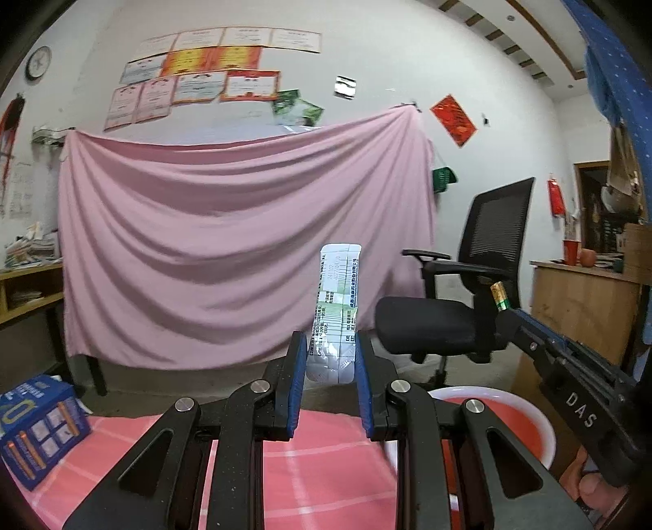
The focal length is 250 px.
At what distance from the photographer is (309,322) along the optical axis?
1.02 meters

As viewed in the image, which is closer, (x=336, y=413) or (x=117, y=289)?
(x=117, y=289)

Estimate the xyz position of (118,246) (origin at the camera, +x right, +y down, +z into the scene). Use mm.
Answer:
(-845, -119, 744)

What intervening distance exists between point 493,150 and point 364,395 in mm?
1990

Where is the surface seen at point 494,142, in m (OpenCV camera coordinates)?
(1.240, -0.984, 1.354)

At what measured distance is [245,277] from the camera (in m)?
0.95

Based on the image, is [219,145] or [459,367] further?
[459,367]

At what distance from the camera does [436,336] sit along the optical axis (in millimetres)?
609

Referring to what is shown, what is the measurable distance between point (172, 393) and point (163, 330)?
0.38 m

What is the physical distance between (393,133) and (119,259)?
54.45 inches

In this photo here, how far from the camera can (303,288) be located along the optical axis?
103.0 centimetres

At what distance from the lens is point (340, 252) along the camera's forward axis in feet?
0.45

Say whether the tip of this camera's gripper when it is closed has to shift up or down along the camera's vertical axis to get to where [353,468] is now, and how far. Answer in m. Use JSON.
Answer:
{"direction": "down", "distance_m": 0.186}

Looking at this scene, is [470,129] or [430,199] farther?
[470,129]

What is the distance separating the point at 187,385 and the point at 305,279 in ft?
2.54

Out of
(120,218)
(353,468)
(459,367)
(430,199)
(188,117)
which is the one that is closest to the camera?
(353,468)

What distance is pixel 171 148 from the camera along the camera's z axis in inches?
30.83

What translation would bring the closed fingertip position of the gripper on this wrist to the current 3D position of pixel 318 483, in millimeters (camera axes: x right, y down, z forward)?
(-9, 186, 67)

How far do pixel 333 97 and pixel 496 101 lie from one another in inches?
61.11

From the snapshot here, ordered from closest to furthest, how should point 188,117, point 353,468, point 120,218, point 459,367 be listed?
1. point 353,468
2. point 120,218
3. point 188,117
4. point 459,367

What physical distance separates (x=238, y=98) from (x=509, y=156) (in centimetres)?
191.9

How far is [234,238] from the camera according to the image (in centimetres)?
91.9

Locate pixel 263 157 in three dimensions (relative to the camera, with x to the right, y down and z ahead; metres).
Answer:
(-0.264, -0.480, 0.919)

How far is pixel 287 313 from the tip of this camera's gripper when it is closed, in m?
0.90

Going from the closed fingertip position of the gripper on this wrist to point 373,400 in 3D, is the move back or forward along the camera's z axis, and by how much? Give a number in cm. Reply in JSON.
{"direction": "back", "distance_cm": 6.2}

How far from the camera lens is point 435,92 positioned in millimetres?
1172

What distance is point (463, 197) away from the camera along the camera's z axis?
128.8 cm
